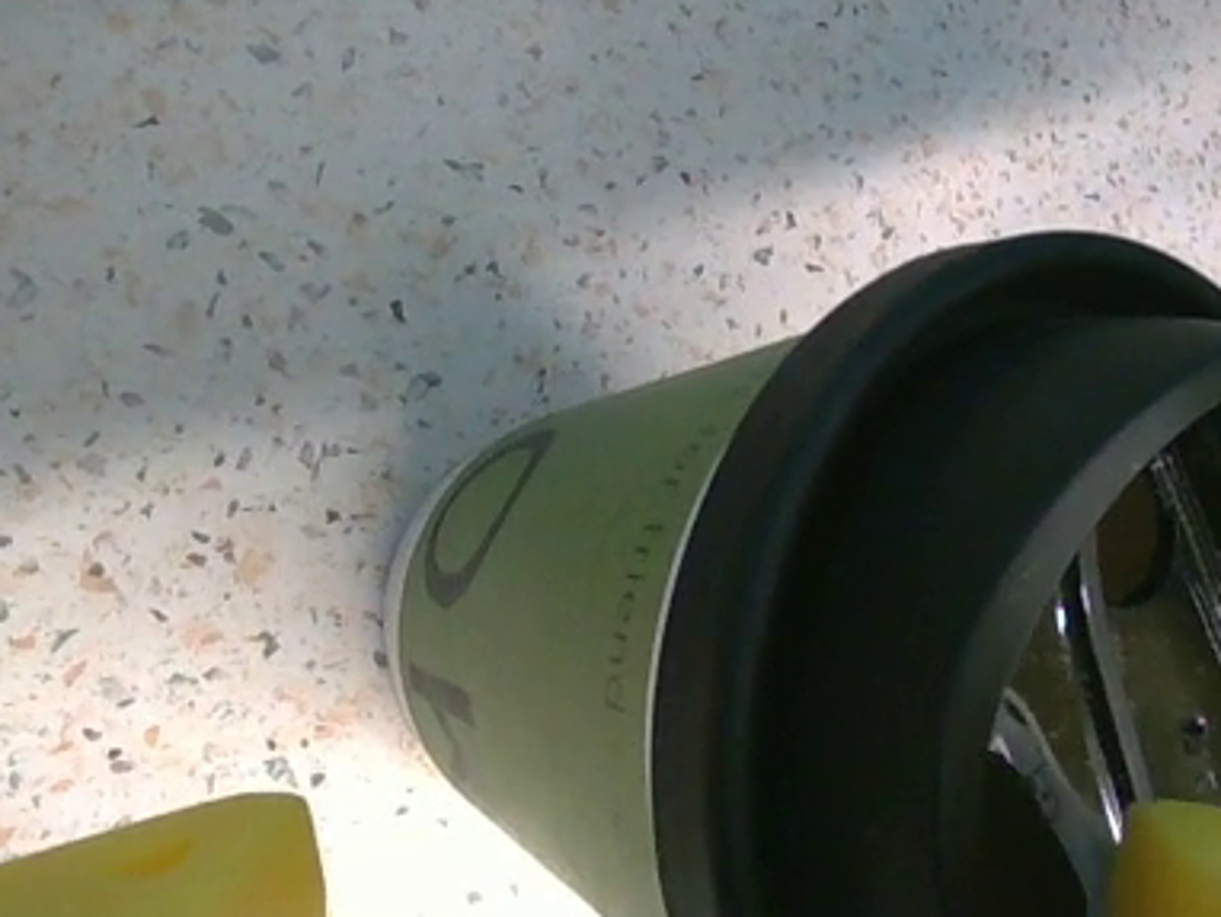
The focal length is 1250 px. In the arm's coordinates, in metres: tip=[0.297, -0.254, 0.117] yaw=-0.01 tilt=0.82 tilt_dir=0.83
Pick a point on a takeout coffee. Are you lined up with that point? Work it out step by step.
Takeout coffee: at (599, 631)
Where the gripper would land, going straight down: (713, 860)
Offset right in the picture ~ 0.000 m
Offset up in the picture ~ 0.016 m
Picture right, in the arm's axes = (cos(yaw), sin(yaw)) = (cos(-0.01), sin(-0.01)) = (1.000, -0.010)
Picture up, in the arm's axes = (-sin(yaw), cos(yaw)) = (0.010, 1.000)
Move = offset right * picture right + offset up * picture up = 0.000 * (1.000, -0.010) + 0.016 * (0.010, 1.000) = (0.000, 0.016) m
New position = tip + move = (0.297, -0.254) + (0.000, 0.016) = (0.297, -0.238) m
Distance to move = sqrt(0.000**2 + 0.016**2) = 0.016 m
Lined up (within 0.02 m)? 0.016 < 0.02, so yes
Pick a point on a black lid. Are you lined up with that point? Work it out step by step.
Black lid: at (893, 538)
Where the gripper would land, going straight down: (713, 860)
Offset right in the picture ~ 0.008 m
Offset up in the picture ~ 0.024 m
Picture right, in the arm's axes = (cos(yaw), sin(yaw)) = (cos(-0.01), sin(-0.01)) = (1.000, -0.010)
Picture up, in the arm's axes = (-sin(yaw), cos(yaw)) = (0.010, 1.000)
Move = offset right * picture right + offset up * picture up = 0.008 * (1.000, -0.010) + 0.024 * (0.010, 1.000) = (0.008, 0.024) m
New position = tip + move = (0.297, -0.254) + (0.008, 0.024) = (0.305, -0.230) m
Distance to move = sqrt(0.008**2 + 0.024**2) = 0.025 m
Lined up (within 0.02 m)? 0.025 >= 0.02, so no
